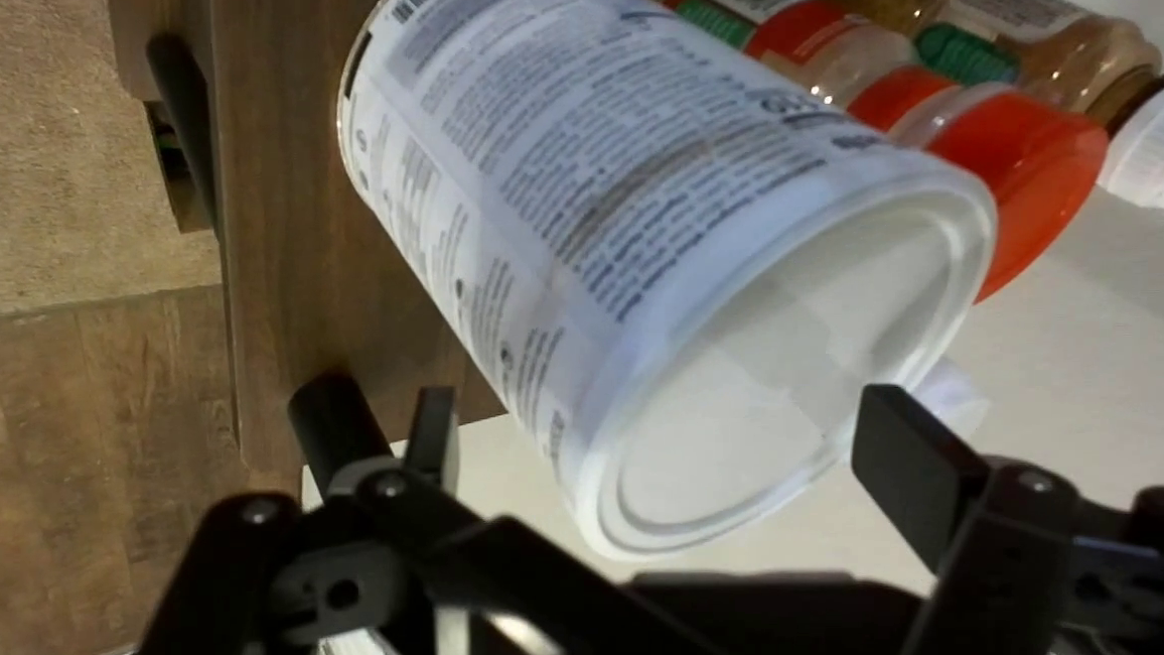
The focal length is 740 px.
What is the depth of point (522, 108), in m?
0.155
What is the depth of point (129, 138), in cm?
130.0
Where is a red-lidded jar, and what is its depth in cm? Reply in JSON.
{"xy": [1032, 165], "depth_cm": 16.0}
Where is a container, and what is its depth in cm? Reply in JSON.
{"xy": [600, 174], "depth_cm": 13.6}
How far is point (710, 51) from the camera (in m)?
0.153
